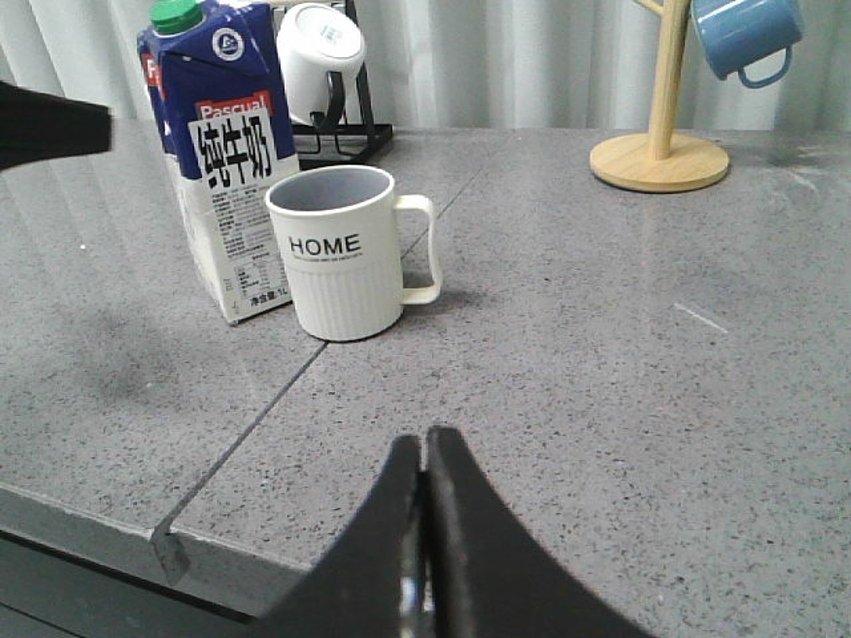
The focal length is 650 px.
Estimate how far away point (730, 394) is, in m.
0.359
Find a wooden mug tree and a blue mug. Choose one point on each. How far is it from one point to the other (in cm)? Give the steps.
Wooden mug tree: at (660, 160), depth ≈ 62.6 cm
Blue mug: at (739, 32), depth ≈ 53.5 cm
Gap across the image ≈ 8.9 cm
Depth gap = 62.6 − 53.5 = 9.1 cm
Total distance = √(gap across the image² + depth gap²) = √(8.9² + 9.1²) = 12.7 cm
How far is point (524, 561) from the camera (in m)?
0.074
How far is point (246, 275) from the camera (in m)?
0.453
